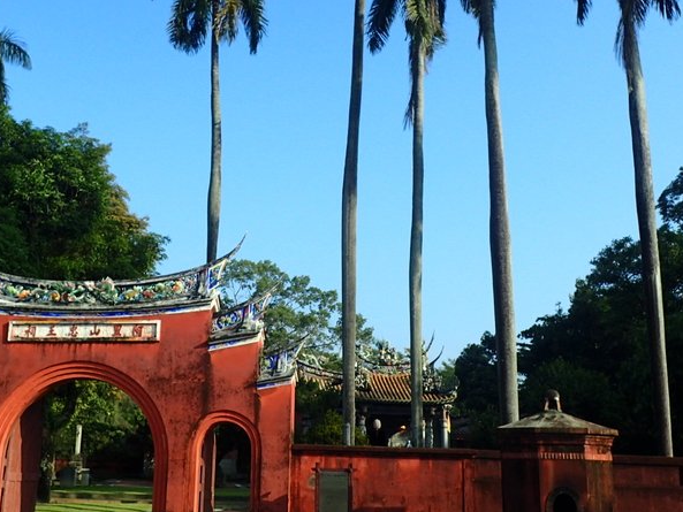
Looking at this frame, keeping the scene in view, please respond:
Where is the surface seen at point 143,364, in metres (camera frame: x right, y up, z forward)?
(-3.83, -2.09, 17.44)

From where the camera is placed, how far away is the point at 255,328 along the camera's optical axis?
17357mm

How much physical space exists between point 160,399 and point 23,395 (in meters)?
2.75

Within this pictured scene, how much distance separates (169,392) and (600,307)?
24.2 m

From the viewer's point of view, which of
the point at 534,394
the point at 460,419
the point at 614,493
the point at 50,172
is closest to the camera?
the point at 614,493

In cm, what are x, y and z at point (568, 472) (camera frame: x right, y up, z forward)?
(347, -332, 1442)

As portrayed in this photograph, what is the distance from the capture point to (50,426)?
27.8 metres

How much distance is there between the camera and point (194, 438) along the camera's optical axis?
17.1 metres

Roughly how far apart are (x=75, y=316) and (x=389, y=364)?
20.9 metres

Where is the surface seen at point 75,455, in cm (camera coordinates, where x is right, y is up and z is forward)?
(-1360, -1017, 4608)

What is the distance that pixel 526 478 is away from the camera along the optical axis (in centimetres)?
1460

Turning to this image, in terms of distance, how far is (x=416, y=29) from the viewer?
958 inches

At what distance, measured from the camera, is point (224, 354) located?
17.3 metres

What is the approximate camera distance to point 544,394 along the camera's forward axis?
103 ft

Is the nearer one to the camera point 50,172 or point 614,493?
point 614,493

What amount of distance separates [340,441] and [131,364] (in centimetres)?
1083

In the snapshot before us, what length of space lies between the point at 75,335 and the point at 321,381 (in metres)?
19.2

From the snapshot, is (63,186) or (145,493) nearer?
(63,186)

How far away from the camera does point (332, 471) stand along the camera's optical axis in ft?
54.6

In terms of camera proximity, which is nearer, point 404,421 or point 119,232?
point 119,232

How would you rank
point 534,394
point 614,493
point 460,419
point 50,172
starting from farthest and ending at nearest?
point 460,419
point 534,394
point 50,172
point 614,493

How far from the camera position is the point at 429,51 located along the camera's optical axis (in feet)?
87.5

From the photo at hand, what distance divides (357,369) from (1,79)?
60.6ft
